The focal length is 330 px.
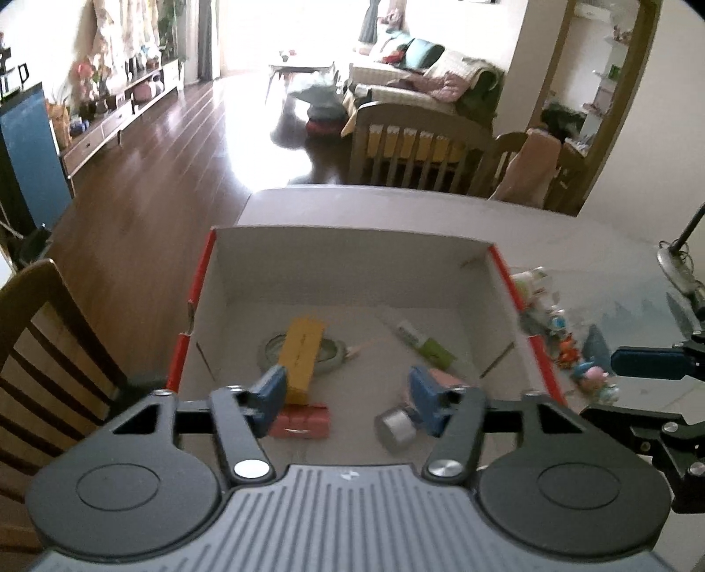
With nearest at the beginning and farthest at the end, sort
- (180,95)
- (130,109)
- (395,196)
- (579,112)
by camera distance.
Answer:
(395,196)
(130,109)
(579,112)
(180,95)

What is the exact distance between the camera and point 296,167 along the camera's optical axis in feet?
6.825

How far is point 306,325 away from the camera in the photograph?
0.292 meters

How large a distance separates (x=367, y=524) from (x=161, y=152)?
2.761 metres

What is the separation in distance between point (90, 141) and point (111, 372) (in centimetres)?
217.7

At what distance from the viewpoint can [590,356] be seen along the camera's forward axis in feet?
1.213

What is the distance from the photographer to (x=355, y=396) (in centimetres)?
30.5

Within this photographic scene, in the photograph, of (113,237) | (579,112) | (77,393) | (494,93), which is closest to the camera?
(77,393)

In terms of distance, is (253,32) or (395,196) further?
(253,32)

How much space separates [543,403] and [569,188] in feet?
10.402

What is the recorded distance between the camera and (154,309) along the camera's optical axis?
1.229m

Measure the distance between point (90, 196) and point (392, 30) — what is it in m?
4.017

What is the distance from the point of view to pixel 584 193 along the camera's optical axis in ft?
7.375

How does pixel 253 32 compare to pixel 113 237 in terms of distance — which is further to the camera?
pixel 253 32

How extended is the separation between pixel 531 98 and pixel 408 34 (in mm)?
2421

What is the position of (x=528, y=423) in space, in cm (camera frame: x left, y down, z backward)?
(-4.7, 3.4, -7.3)

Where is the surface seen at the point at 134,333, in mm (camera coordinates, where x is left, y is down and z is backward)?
(878, 164, -1141)

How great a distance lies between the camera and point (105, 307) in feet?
3.884

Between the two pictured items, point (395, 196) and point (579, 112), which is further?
point (579, 112)

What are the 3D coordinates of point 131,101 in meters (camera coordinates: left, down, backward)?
(2.004, -1.779, -2.172)

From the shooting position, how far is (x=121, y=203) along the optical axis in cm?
165.2

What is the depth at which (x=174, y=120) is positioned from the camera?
251.1cm

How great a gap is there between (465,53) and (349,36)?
7.776ft
